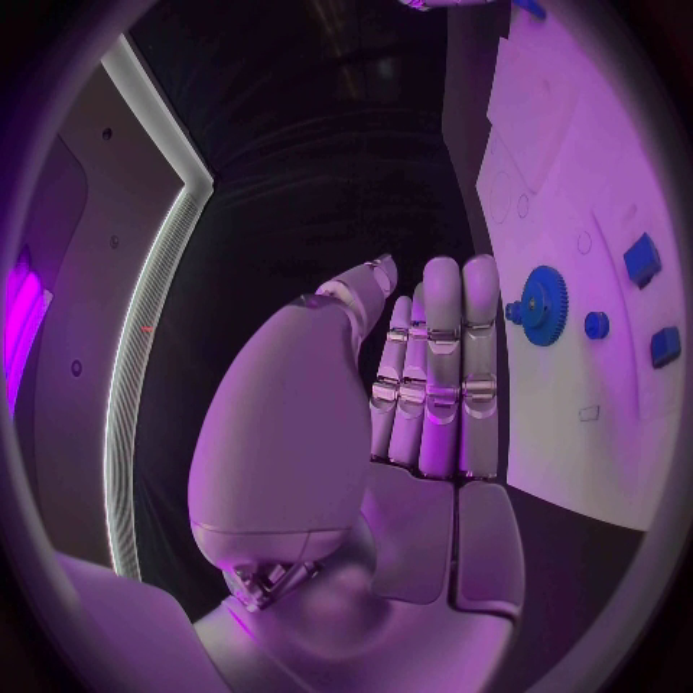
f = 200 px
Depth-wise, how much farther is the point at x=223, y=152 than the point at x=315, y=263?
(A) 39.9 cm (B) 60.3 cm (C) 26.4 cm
C

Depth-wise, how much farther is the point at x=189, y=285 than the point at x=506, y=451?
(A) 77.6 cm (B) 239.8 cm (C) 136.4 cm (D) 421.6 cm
A

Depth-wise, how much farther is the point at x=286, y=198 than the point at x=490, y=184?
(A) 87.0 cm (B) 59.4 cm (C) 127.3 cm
B

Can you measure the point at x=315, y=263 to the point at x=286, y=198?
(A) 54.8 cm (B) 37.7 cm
B

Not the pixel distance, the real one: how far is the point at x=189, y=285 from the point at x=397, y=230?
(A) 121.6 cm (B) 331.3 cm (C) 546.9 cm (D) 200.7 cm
A

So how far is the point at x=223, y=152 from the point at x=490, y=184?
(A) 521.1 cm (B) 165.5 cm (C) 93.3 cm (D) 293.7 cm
B

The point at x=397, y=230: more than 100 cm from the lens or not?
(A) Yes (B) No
B

